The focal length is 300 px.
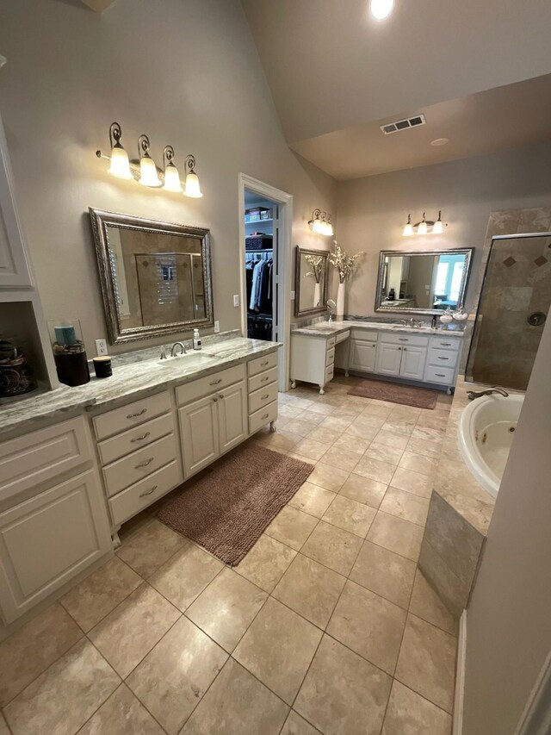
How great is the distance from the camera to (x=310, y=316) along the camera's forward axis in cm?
412

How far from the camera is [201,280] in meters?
2.46

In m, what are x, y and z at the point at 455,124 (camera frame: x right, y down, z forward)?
(1.62, -2.19, 2.70)

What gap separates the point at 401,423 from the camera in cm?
307

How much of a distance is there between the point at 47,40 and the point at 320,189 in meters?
3.04

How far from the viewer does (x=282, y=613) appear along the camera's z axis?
1.36 m

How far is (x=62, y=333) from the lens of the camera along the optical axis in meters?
1.67

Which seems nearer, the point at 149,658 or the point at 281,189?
the point at 149,658

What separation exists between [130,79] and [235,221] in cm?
110

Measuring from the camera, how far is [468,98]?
226 cm

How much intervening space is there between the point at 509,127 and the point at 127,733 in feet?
15.3

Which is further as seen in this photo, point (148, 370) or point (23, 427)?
point (148, 370)

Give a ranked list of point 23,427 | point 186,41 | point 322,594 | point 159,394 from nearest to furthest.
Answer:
point 23,427
point 322,594
point 159,394
point 186,41

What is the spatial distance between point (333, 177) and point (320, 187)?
1.49 feet

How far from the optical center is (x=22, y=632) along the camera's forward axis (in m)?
1.29

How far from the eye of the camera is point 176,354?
2.31 metres

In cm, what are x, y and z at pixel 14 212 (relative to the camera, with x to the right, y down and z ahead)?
(-111, -66, 127)

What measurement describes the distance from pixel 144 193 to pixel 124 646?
7.97ft

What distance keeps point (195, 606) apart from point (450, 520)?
1.24 meters

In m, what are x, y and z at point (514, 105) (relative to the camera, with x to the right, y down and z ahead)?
(1.90, -2.08, 2.38)

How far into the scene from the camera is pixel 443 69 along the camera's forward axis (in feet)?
7.06

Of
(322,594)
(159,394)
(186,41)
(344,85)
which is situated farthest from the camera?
(344,85)

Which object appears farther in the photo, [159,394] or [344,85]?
[344,85]
